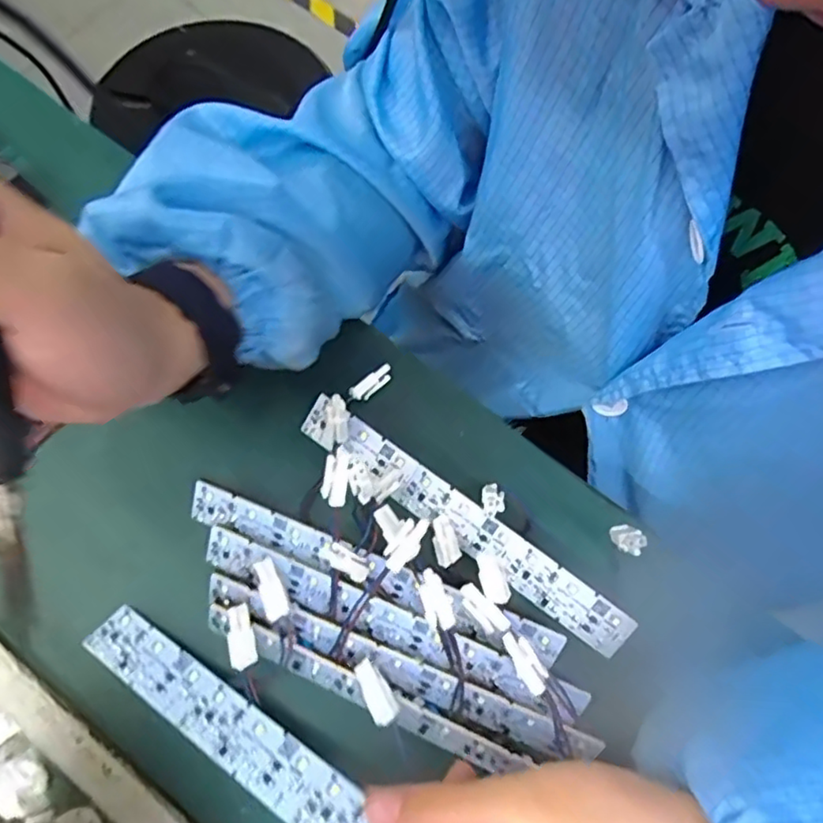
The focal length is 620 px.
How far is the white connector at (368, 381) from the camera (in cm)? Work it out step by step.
Edge pixels: (348, 400), (391, 369)
Real span ≈ 3.0 cm
Apparent span = √((391 − 348)² + (400 − 369)²) = 53 px
Depth = focal length × real span / apparent span = 620 × 3.0 / 53 = 35.1 cm
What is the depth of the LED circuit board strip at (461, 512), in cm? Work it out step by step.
Edge pixels: (311, 411), (624, 644)
Real span ≈ 19.7 cm
Apparent span = √((624 − 311)² + (644 − 411)²) = 390 px
Depth = focal length × real span / apparent span = 620 × 19.7 / 390 = 31.3 cm
